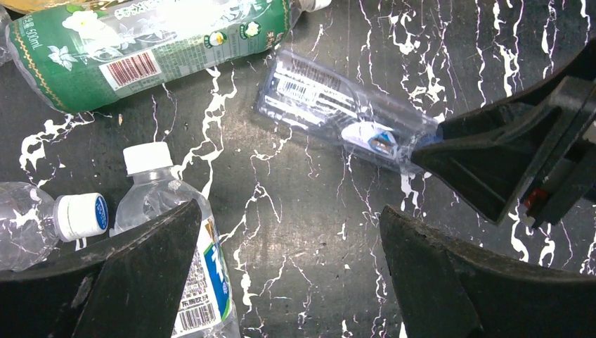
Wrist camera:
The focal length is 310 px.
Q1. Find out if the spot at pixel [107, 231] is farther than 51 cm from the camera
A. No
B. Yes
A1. A. No

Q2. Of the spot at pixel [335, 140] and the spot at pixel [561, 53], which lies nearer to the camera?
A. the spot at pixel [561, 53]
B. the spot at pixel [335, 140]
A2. B. the spot at pixel [335, 140]

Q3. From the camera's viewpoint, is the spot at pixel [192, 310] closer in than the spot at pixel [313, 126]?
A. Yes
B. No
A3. A. Yes

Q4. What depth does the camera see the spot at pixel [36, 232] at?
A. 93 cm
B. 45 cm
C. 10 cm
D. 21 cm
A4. D. 21 cm

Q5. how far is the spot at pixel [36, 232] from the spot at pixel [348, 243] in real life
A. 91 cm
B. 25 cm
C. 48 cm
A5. B. 25 cm

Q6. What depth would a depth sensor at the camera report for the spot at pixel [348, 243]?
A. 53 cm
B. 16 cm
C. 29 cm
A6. C. 29 cm

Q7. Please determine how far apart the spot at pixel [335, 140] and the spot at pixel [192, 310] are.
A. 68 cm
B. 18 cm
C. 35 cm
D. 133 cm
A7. B. 18 cm

